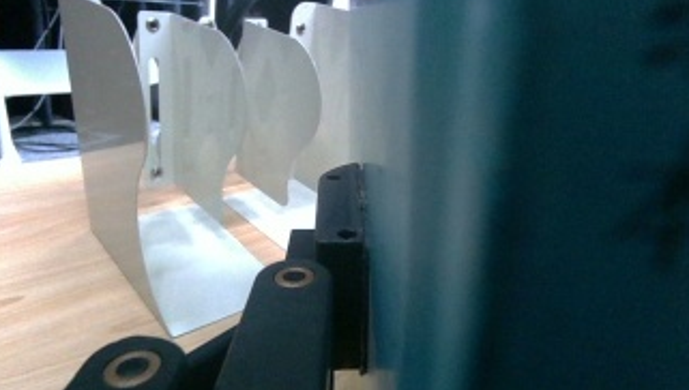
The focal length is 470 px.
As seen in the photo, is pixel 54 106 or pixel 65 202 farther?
pixel 54 106

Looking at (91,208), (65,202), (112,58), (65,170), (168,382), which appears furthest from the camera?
(65,170)

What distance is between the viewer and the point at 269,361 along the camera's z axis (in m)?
0.06

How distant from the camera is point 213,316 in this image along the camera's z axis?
0.29 m

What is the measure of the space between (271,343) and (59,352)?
0.790 ft

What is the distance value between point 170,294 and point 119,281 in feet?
0.12

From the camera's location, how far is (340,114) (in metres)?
0.41

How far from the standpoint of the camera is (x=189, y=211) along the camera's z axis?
390mm

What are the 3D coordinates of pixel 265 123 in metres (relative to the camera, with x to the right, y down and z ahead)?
(-0.064, -0.058, 0.376)

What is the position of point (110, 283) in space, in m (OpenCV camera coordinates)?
(-0.151, 0.058, 0.299)

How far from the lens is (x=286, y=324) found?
68 millimetres

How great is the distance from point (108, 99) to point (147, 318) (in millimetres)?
130

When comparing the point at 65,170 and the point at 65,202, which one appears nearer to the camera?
the point at 65,202

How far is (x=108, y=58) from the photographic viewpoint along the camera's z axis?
0.741 feet

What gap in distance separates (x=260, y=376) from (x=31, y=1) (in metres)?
2.01

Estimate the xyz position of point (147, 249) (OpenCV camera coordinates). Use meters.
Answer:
(-0.143, 0.040, 0.336)

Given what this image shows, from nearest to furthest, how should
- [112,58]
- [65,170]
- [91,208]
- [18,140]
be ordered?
[112,58]
[91,208]
[65,170]
[18,140]

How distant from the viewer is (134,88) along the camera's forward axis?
20.9 cm

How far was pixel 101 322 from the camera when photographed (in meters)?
0.27

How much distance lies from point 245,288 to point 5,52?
166.2 centimetres

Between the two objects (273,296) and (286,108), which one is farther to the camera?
(286,108)

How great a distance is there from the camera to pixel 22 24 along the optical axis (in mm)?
1611
